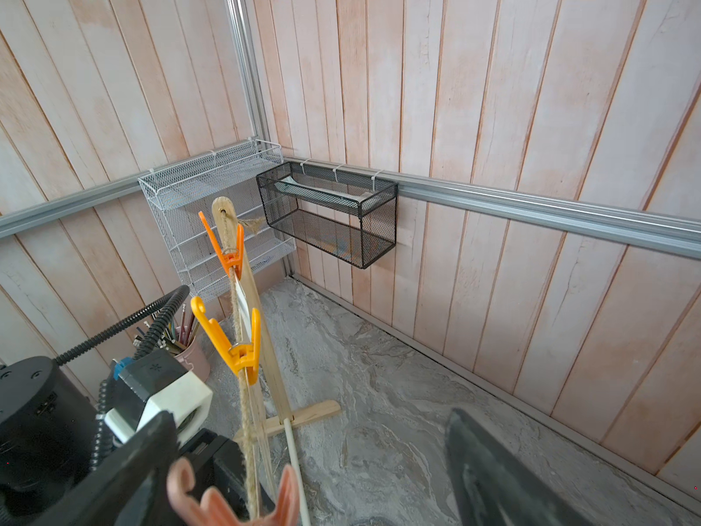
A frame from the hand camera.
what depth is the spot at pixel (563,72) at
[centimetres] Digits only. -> 41.0
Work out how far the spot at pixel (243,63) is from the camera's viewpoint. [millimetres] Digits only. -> 697
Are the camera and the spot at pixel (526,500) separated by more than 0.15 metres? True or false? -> false
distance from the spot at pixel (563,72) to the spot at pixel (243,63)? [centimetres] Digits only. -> 65.3
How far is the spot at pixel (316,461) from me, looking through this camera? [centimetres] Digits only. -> 54.8
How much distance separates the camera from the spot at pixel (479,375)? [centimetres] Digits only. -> 69.3
